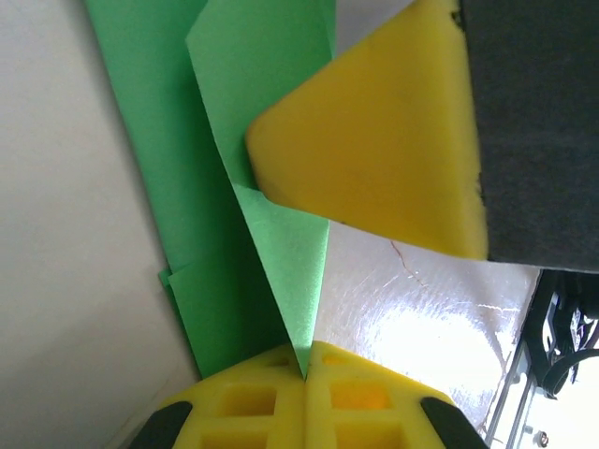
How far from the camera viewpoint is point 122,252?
7.0 centimetres

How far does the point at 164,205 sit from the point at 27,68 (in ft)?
0.104

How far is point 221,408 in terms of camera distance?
0.219 feet

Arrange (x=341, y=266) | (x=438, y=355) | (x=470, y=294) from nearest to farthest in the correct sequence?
(x=341, y=266), (x=438, y=355), (x=470, y=294)

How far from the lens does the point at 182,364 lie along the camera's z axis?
0.078 metres

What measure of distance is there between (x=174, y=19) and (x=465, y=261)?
0.160m

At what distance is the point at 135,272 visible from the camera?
0.236 feet

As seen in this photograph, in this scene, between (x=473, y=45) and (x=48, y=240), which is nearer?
(x=473, y=45)

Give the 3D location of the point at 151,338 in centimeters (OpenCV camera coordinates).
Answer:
(-3.0, 2.3, 7.4)

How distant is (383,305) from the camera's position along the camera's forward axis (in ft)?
0.425

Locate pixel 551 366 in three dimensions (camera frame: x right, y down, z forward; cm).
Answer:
(17.0, 9.6, 24.6)

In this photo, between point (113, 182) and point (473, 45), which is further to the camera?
point (113, 182)

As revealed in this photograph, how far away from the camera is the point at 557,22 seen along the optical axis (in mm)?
41

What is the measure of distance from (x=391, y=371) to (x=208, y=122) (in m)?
0.064

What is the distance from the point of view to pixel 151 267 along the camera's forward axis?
0.074 m

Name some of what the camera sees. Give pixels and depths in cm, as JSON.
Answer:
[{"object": "folded paper plane", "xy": [282, 271], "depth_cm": 7.4}]

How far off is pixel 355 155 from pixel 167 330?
0.174 ft

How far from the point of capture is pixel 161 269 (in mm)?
76
